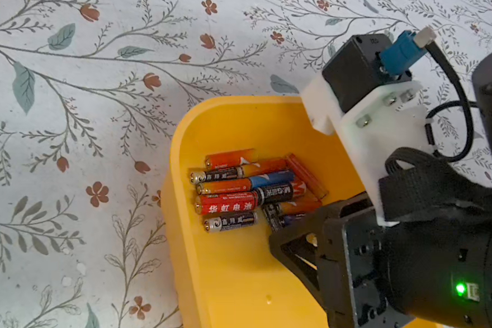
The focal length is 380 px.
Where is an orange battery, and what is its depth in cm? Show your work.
Location: (225, 160)
Opposite edges: (204, 163), (256, 154)
Apparent size = sqrt((256 - 204)**2 + (163 - 154)**2) = 53 px
Actual size ~ 4.2 cm
Distance from the camera = focal length * actual size / apparent size = 380 * 4.2 / 53 = 30.1 cm
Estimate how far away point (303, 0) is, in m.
0.397
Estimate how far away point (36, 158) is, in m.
0.257
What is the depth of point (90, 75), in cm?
29.0
